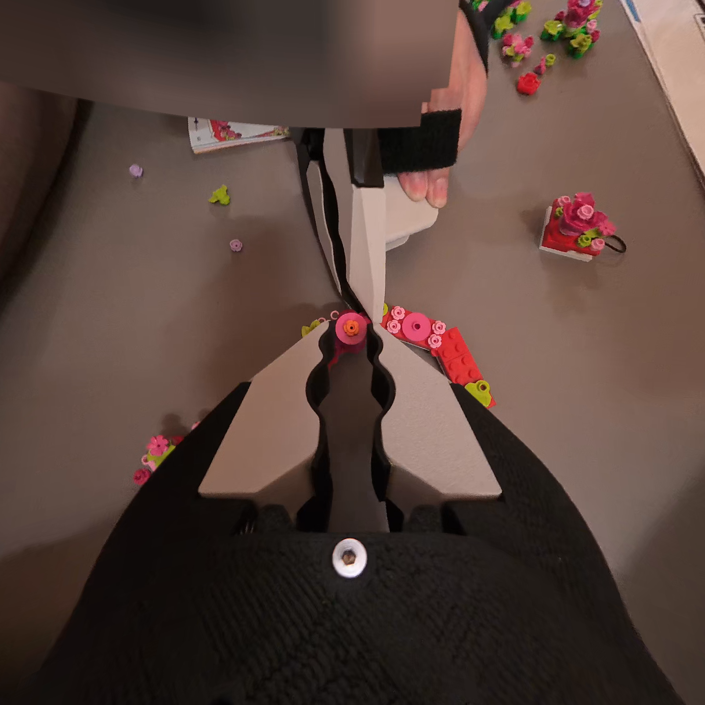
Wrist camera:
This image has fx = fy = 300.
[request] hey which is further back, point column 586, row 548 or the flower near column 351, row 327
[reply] That would be the flower near column 351, row 327.
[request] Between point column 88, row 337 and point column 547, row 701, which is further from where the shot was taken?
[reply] Point column 88, row 337 is further.
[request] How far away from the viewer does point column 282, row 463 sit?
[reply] I'd estimate 7.1 centimetres.
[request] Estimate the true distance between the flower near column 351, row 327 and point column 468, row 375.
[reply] Roughly 7.3 centimetres in a straight line.
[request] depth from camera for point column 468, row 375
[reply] I'd say 16.7 centimetres.
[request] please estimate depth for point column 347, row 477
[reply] I'd say 16.3 centimetres.
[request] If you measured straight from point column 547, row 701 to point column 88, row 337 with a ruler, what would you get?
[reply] It comes to 24.3 centimetres.
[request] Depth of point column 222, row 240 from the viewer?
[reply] Its depth is about 19.9 centimetres.
